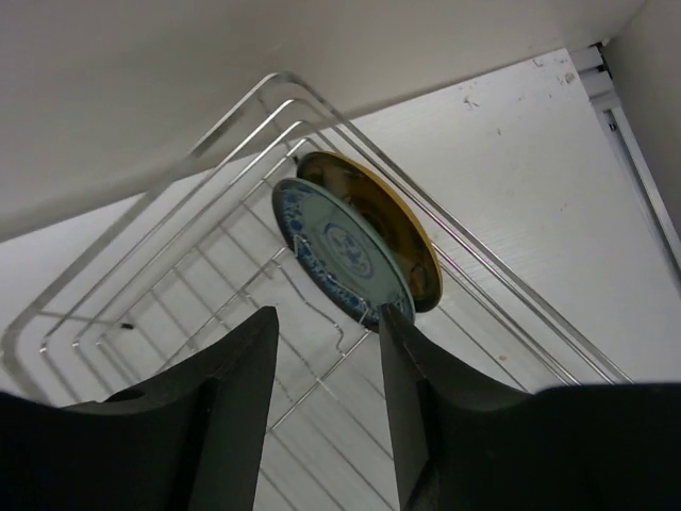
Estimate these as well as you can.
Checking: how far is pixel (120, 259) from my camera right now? About 42.4 cm.
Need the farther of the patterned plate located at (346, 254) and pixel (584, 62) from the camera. Pixel (584, 62).
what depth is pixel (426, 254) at About 27.3 cm.
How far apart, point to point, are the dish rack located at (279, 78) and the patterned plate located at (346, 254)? About 15.2 cm.
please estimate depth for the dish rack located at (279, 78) About 33.7 cm.
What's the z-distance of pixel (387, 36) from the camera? About 32.9 cm.
